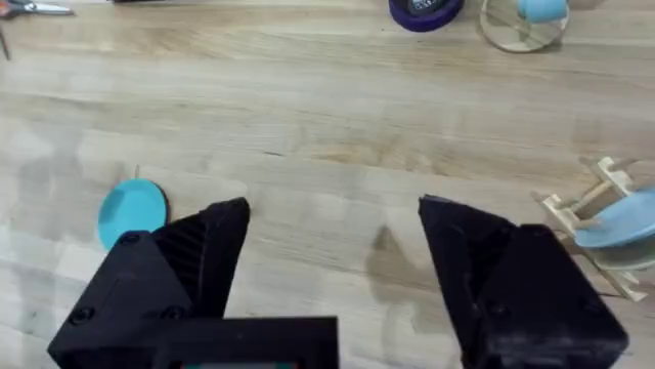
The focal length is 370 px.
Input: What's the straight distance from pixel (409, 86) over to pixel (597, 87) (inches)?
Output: 8.4in
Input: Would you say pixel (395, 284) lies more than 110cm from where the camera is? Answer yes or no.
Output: no
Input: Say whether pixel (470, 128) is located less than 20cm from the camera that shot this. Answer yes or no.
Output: no
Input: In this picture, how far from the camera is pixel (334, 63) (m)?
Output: 0.524m
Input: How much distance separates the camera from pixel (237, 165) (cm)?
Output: 52.8cm
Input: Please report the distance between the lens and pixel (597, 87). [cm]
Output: 43.3cm
